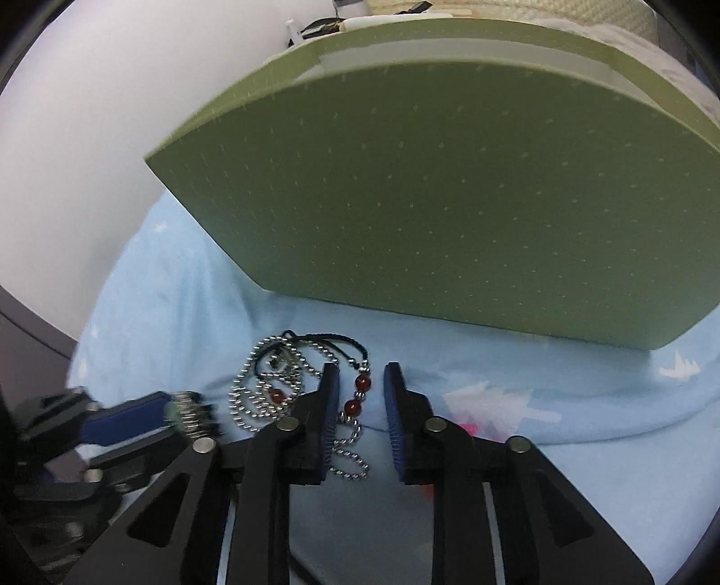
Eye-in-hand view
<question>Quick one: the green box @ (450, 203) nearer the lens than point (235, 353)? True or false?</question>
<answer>true</answer>
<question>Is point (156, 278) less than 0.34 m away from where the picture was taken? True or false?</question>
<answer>true</answer>
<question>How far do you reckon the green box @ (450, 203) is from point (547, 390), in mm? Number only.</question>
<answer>89</answer>
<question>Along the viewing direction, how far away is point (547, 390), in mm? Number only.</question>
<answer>91</answer>
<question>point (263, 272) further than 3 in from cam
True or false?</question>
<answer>true</answer>
